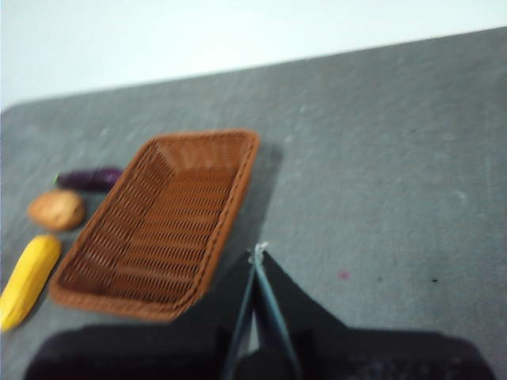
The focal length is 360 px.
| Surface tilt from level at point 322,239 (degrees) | 0 |
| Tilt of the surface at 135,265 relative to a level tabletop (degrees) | 1 |
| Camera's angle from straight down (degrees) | 46 |
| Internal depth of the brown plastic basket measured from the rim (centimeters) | 6 |
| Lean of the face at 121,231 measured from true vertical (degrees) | 19 |
